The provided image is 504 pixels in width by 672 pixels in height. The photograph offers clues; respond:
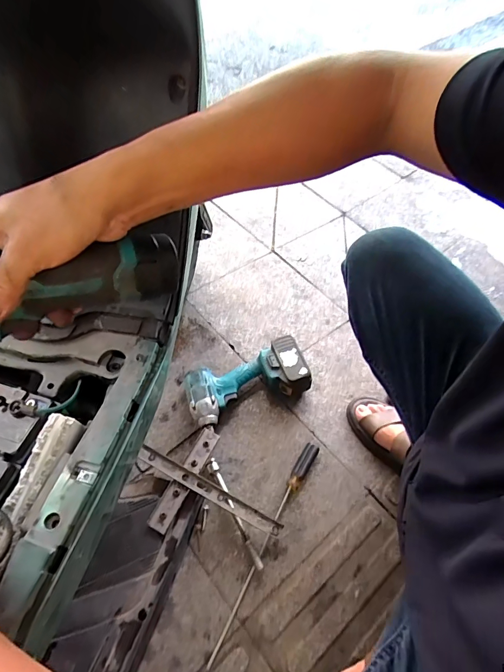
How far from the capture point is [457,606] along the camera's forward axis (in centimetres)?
26.5

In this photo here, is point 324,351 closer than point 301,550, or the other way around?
point 301,550

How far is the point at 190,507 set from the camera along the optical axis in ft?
2.161

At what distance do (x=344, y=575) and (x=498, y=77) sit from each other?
2.247 ft

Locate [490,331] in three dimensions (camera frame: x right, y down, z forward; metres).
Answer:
(0.296, -0.005, 0.477)

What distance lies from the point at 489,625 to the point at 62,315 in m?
0.363

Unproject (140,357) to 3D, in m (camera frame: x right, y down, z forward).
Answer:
(-0.138, 0.026, 0.474)

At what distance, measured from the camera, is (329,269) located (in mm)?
1057

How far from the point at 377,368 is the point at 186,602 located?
1.557 feet

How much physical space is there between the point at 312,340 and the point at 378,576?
0.481 meters

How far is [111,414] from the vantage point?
1.403 feet

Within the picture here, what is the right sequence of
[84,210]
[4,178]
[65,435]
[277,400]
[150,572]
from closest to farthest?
[84,210] → [4,178] → [65,435] → [150,572] → [277,400]

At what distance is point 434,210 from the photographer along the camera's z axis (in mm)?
1206

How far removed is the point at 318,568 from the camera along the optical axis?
0.642 m

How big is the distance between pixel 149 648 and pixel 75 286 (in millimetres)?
589

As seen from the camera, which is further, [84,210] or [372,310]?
[372,310]

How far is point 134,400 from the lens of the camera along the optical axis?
0.447 m

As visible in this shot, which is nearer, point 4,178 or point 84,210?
point 84,210

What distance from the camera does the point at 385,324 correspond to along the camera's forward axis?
496mm

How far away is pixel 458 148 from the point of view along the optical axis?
0.815 feet

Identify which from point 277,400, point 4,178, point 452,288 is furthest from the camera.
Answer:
point 277,400

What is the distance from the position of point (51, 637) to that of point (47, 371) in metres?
0.417

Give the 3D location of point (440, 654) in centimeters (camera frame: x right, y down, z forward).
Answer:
(12.9, 21.9, 26.3)
